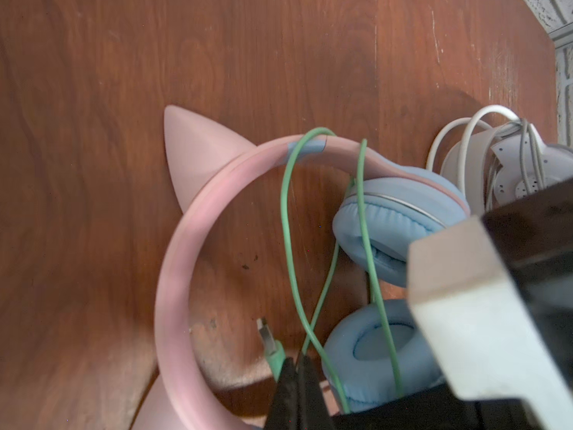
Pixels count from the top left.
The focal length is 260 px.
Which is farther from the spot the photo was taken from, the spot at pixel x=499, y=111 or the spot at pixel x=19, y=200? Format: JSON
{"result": "spot at pixel x=499, y=111"}
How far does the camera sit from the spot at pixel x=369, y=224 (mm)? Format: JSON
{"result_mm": 139}
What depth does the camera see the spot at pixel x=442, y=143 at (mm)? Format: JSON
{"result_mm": 285}
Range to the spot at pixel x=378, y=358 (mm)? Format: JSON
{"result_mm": 151}
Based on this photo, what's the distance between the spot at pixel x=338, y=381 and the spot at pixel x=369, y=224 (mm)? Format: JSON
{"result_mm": 86}
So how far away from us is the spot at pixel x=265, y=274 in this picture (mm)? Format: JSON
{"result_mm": 166}
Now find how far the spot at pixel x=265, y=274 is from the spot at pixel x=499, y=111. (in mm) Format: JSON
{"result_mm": 293}
